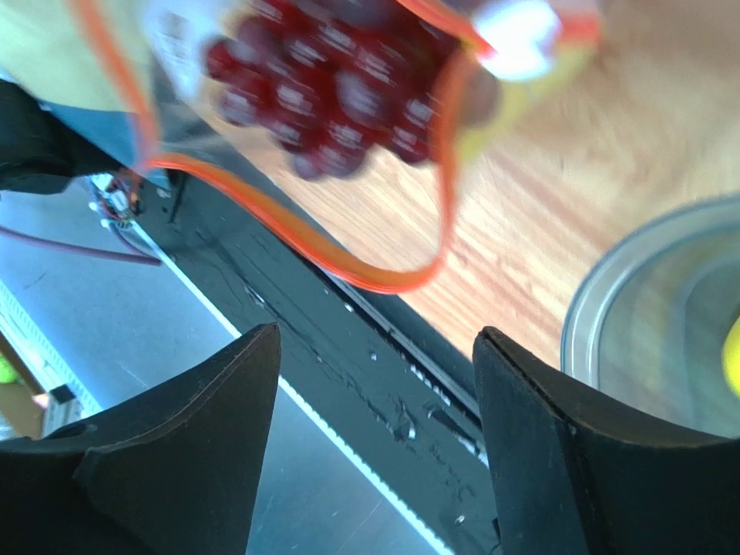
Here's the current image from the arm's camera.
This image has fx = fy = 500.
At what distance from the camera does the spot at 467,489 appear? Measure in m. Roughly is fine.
0.39 m.
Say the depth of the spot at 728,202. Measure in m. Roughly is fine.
0.18 m.
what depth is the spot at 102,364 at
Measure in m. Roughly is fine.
0.69 m.
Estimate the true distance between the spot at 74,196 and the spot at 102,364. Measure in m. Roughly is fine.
0.24 m.
